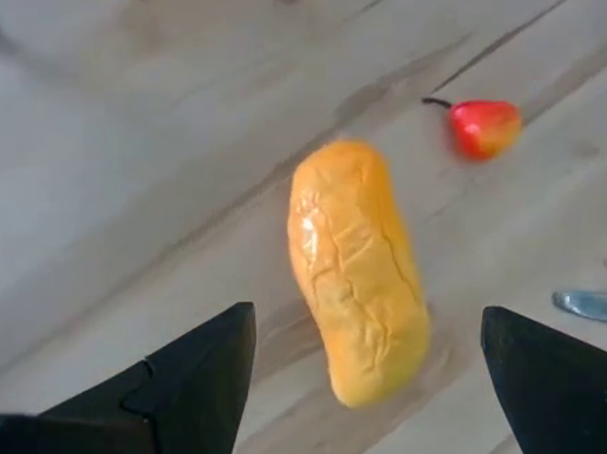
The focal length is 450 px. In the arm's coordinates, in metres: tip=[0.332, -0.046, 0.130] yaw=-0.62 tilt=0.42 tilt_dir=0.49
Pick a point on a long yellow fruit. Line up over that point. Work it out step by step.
Long yellow fruit: at (356, 274)
Going straight down, the gripper lands at: (317, 296)
Offset right in the image ≈ 0.015 m
Offset up in the image ≈ 0.008 m
Image right, in the arm's axes = (cos(yaw), sin(yaw)) = (cos(-0.62), sin(-0.62)) = (0.814, -0.581)
Image up, in the arm's axes = (-sin(yaw), cos(yaw)) = (0.581, 0.814)
Move = offset right * image right + offset up * image up = 0.015 * (0.814, -0.581) + 0.008 * (0.581, 0.814) = (0.017, -0.002) m
New position = tip + move = (0.332, -0.046) + (0.017, -0.002) = (0.349, -0.048) m
Distance to move = sqrt(0.017^2 + (-0.002)^2) = 0.017 m
Lined up to begin with (within 0.02 m)? 0.017 < 0.02, so yes
